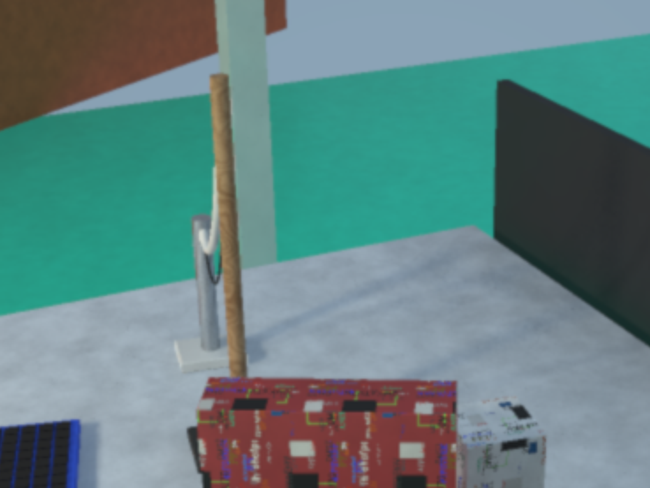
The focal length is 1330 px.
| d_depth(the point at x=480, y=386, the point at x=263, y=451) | 60 centimetres. |
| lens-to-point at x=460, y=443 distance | 112 centimetres. |
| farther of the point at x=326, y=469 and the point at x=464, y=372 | The point at x=464, y=372. |
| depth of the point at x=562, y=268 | 193 centimetres. |
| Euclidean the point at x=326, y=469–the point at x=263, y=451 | 5 centimetres. |
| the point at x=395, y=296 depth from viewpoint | 184 centimetres. |
